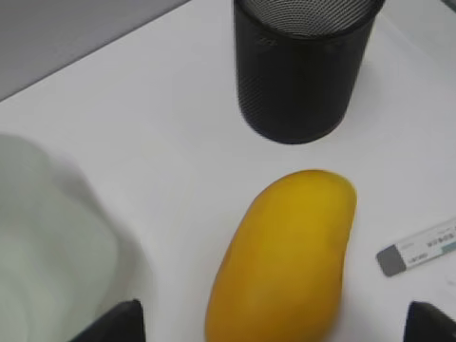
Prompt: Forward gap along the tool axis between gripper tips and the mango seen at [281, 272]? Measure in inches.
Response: Along the tool axis, the mango seen at [281, 272] sits beyond the tool tip by 3.9 inches.

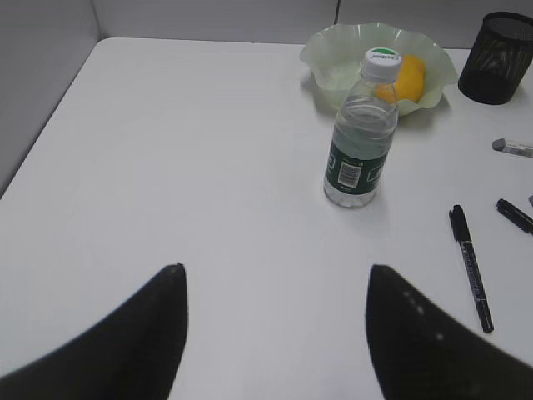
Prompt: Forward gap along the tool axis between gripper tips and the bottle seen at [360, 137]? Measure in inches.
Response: Along the tool axis, the bottle seen at [360, 137] sits beyond the tool tip by 10.9 inches.

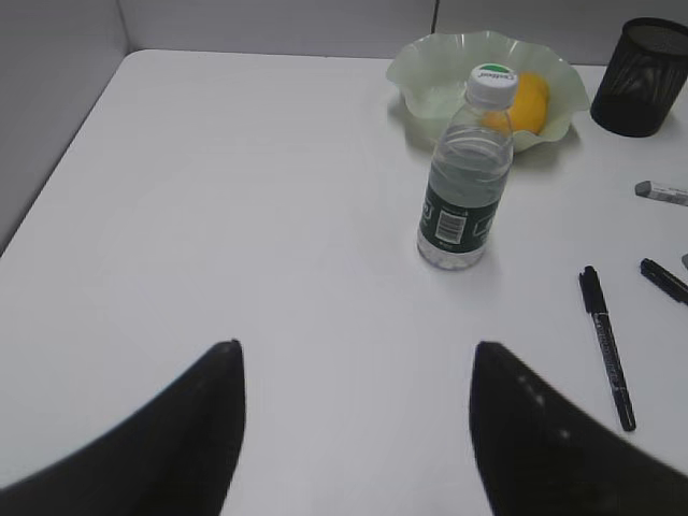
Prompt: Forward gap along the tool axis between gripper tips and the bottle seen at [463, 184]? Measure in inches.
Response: Along the tool axis, the bottle seen at [463, 184] sits beyond the tool tip by 10.9 inches.

